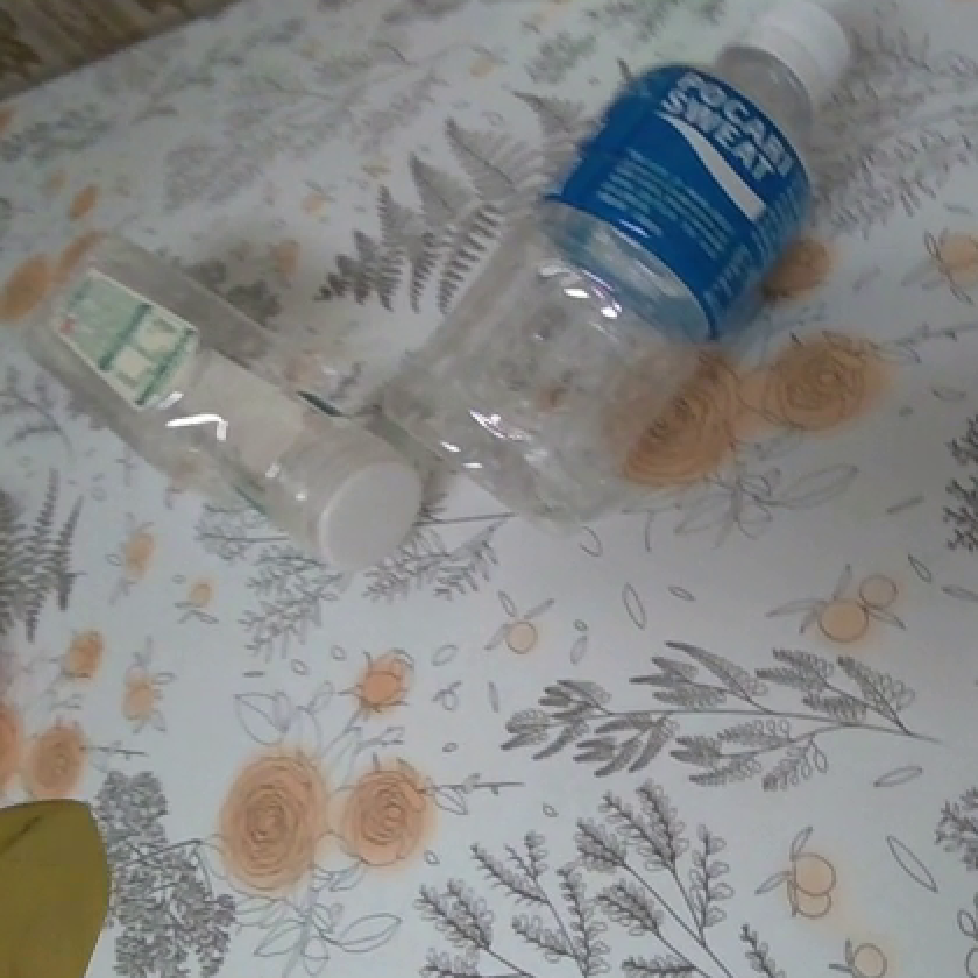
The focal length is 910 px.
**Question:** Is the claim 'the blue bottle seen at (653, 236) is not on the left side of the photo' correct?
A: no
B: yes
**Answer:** B: yes

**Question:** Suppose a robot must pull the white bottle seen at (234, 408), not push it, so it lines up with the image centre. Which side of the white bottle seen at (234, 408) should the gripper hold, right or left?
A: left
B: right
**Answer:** B: right

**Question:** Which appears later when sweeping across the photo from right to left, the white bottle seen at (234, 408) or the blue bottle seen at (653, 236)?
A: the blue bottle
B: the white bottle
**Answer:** B: the white bottle

